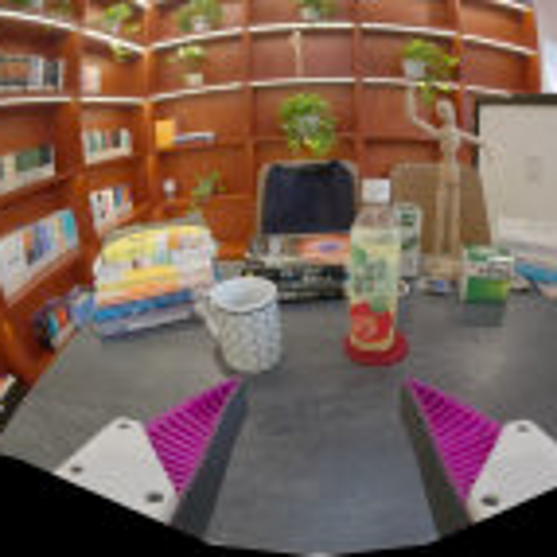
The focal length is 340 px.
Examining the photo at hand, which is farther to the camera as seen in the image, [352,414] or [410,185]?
[410,185]

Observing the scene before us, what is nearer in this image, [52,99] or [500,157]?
[500,157]

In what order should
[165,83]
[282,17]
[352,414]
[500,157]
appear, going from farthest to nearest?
1. [165,83]
2. [282,17]
3. [500,157]
4. [352,414]

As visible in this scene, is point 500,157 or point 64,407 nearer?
point 64,407

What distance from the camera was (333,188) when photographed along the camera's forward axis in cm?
113.1

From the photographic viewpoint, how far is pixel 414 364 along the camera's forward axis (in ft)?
1.28

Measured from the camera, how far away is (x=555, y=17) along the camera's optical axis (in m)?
1.41

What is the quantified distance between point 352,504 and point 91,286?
2.14m

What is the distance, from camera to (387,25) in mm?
1805

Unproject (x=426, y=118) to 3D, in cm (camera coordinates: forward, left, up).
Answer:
(225.4, -113.0, 123.6)

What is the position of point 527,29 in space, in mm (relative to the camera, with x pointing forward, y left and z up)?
(1614, -2000, 2040)

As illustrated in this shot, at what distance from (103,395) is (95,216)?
6.370ft

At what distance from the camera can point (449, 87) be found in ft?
6.42

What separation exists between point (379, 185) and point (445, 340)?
0.24 m

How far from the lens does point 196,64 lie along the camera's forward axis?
2.17 m

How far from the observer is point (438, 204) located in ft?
1.82

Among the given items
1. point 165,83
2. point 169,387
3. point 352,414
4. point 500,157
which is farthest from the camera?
point 165,83

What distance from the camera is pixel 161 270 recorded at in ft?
1.78

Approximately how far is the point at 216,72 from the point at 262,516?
2.71 m

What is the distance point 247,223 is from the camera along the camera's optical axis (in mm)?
2709

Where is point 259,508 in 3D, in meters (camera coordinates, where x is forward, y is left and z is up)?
(0.238, 0.023, -0.195)

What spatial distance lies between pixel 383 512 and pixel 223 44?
9.128ft

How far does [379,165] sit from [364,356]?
92.28 inches
